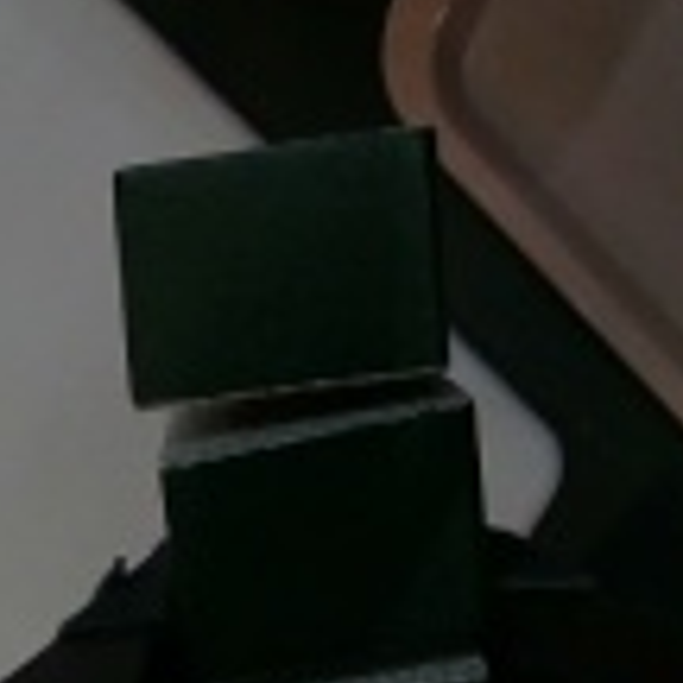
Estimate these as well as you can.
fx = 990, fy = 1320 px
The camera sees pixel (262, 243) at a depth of 110 millimeters.
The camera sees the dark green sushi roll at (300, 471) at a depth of 107 millimeters.
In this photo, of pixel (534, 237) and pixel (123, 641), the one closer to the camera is pixel (123, 641).
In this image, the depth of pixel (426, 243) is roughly 112 millimeters.
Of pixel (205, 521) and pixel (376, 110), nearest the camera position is pixel (205, 521).
